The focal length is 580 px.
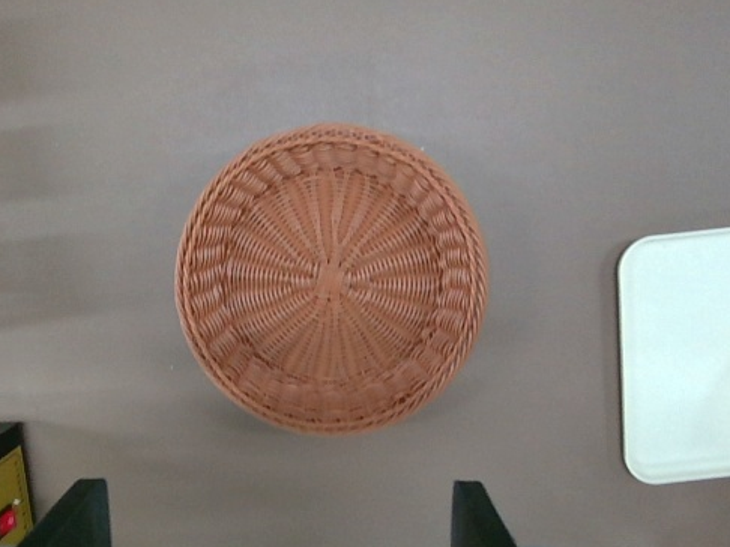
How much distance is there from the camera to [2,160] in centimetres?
57.0

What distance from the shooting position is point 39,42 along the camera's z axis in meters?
0.561

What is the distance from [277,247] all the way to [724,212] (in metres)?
0.452

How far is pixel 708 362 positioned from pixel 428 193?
353 millimetres

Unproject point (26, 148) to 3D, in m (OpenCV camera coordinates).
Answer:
(-0.341, -0.126, 0.570)

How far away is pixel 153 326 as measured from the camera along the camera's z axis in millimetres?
595

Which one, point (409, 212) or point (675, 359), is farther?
point (675, 359)

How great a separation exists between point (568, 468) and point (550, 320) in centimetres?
16.5

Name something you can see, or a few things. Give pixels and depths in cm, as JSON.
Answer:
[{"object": "tray", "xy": [687, 355], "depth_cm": 62.6}, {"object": "basket", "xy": [331, 275], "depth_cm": 58.4}]

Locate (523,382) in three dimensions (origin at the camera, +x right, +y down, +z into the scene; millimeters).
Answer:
(166, 116, 621)

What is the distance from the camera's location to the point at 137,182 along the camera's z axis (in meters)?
0.579

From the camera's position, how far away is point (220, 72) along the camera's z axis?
1.879 ft

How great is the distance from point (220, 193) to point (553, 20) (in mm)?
361

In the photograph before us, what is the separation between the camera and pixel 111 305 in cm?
59.0

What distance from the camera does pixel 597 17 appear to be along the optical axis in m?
0.586

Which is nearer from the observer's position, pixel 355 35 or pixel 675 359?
pixel 355 35

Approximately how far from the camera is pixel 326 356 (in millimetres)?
593
